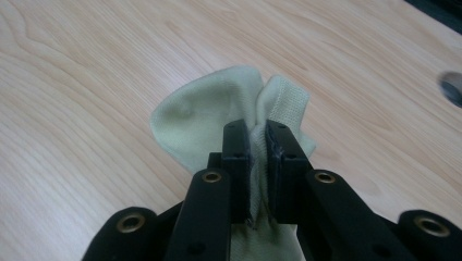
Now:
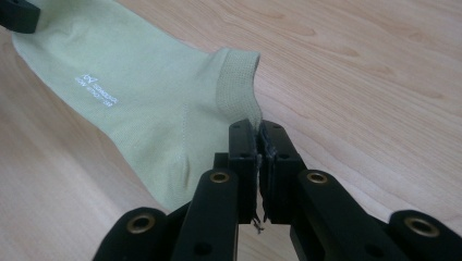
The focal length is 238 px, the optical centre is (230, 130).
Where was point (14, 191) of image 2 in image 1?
out of view
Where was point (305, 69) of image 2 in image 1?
hidden
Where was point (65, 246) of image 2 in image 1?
out of view
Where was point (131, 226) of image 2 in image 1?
on the gripper
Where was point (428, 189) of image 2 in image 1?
out of view
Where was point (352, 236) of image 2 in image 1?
on the gripper
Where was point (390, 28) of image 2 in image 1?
[461, 188]
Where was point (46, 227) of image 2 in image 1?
out of view
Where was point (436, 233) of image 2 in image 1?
on the gripper
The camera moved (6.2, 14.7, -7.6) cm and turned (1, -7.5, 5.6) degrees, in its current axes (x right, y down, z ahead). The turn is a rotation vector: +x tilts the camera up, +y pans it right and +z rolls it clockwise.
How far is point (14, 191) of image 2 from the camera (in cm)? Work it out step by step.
Same point in image 1: out of view, so can't triangulate
Depth ≈ 20.0 cm
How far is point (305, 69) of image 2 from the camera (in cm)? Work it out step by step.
Same point in image 1: hidden, so can't triangulate
Depth ≈ 24.2 cm
